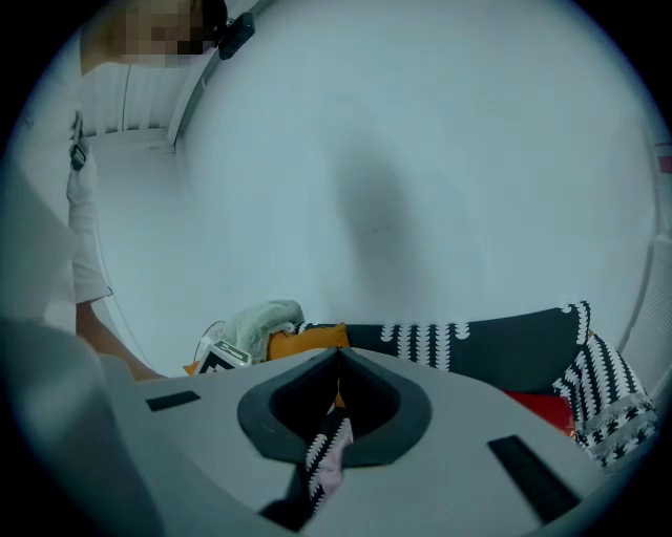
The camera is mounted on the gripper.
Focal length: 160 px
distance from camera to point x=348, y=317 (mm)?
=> 683 mm
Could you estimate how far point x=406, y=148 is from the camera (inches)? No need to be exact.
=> 15 in
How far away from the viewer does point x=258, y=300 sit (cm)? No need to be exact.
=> 96 cm
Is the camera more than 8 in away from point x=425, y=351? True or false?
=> true
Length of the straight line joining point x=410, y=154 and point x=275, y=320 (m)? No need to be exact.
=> 0.85 m
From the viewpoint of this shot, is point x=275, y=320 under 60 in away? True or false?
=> true
